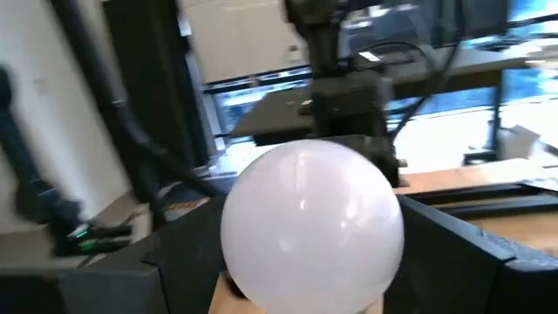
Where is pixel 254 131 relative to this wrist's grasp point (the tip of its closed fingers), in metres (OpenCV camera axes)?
(-0.099, -0.097, 0.724)

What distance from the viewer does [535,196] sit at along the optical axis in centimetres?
47.3

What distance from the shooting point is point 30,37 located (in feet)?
7.238

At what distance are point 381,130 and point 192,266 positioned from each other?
0.596ft

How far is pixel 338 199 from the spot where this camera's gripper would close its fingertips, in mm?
27

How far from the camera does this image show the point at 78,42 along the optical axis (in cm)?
42.7

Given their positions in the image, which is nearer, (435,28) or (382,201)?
(382,201)

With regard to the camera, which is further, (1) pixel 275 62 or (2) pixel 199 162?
(2) pixel 199 162

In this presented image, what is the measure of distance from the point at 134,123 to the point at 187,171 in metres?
0.124

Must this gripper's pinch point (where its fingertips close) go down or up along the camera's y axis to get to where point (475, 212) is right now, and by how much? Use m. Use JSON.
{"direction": "down", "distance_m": 0.073}

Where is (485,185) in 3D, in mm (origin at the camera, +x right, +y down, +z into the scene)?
(376, 51, 525)

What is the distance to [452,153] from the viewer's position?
6.865 ft

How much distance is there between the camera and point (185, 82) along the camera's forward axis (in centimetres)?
270.5

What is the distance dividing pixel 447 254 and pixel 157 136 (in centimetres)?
300.6

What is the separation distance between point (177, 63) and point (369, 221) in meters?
2.848

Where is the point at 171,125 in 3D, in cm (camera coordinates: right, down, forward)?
(-109.0, -31.8, 272.3)

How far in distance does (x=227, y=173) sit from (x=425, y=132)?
6.345 ft

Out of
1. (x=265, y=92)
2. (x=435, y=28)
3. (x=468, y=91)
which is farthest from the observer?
(x=265, y=92)

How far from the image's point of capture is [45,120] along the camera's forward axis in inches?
89.46

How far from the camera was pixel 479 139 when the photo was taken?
217.0 centimetres

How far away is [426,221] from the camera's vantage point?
8.1 cm

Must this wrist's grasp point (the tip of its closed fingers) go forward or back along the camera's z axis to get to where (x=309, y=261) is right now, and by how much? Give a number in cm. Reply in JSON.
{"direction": "back", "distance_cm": 2.9}

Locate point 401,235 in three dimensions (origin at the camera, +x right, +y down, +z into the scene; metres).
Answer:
(0.037, 0.025, 0.090)

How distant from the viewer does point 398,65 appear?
86.0cm

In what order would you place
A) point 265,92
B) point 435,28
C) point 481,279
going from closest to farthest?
point 481,279
point 435,28
point 265,92

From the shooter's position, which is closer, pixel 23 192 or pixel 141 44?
pixel 23 192

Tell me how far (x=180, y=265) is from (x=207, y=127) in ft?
10.374
